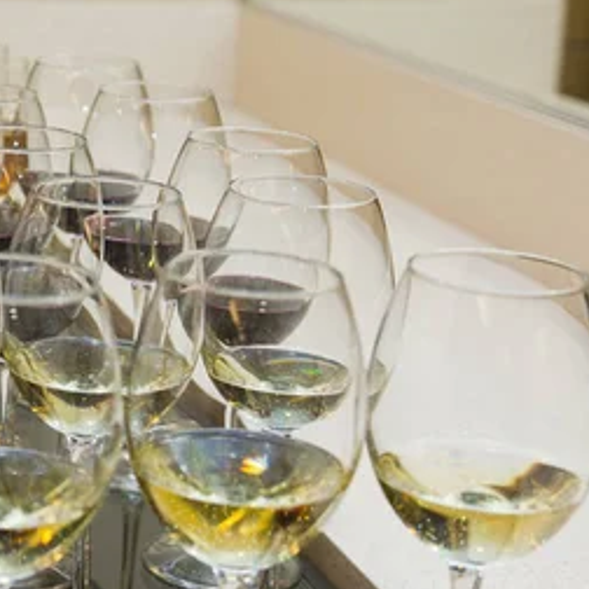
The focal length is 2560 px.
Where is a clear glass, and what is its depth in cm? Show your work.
Position in the image: (146, 127)
Edge pixels: (92, 146), (216, 101)
Size in pixels = √((216 − 92)² + (146 − 101)²) = 132 px
Real size ≈ 6.6 cm
Depth = focal length × real size / size in pixels = 2560 × 6.6 / 132 = 128.0 cm
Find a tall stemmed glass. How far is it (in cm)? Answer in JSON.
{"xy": [370, 290], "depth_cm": 103.9}
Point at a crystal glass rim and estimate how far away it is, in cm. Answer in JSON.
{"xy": [501, 260], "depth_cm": 93.4}
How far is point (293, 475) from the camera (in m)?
0.89
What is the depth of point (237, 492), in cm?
88.4
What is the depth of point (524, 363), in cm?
88.0
